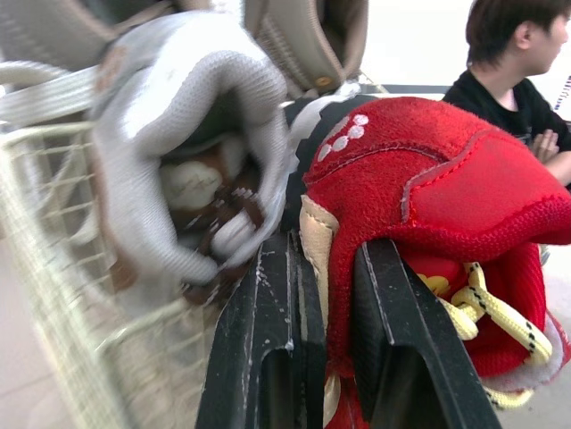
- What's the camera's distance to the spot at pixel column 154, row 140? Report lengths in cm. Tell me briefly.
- Roughly 8.6 cm.
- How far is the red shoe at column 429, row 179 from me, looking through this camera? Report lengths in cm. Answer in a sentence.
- The red shoe at column 429, row 179 sits about 7.8 cm away.
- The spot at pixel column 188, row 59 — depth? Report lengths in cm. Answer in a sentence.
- It's about 8.4 cm away.
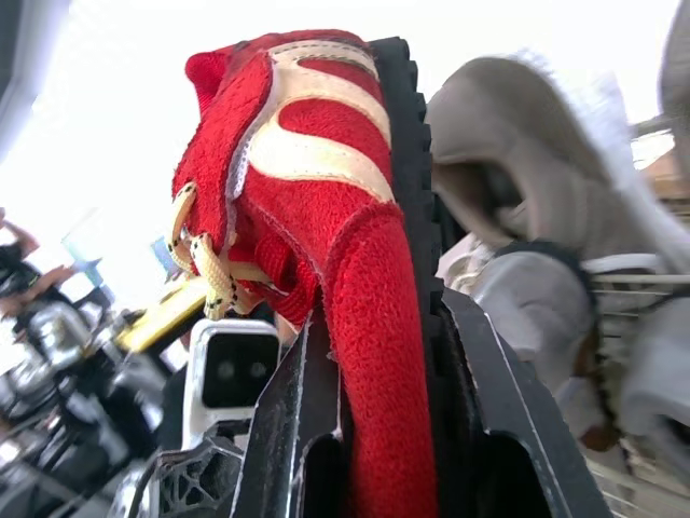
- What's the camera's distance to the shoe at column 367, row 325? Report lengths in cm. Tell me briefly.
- Roughly 5.9 cm.
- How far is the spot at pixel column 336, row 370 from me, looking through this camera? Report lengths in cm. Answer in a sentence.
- The spot at pixel column 336, row 370 sits about 6.5 cm away.
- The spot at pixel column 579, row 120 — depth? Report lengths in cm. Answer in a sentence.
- It's about 20.0 cm away.
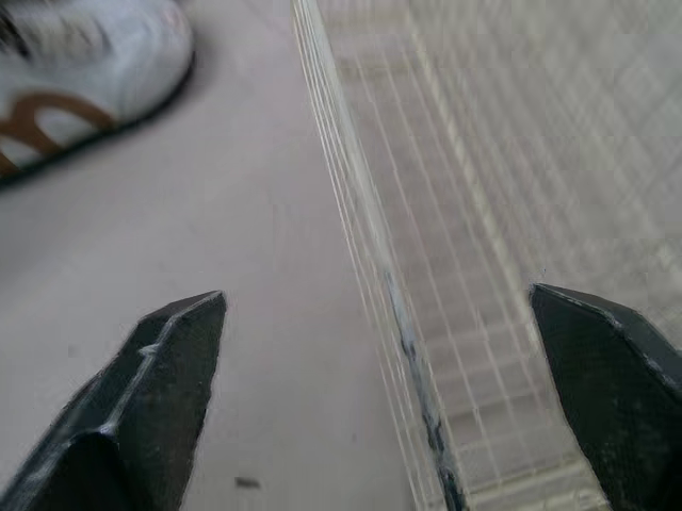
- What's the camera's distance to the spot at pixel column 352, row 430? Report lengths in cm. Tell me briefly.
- Roughly 18.1 cm.
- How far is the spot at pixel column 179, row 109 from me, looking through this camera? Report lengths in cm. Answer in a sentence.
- The spot at pixel column 179, row 109 sits about 25.1 cm away.
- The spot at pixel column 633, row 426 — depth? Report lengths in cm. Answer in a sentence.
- It's about 6.6 cm away.
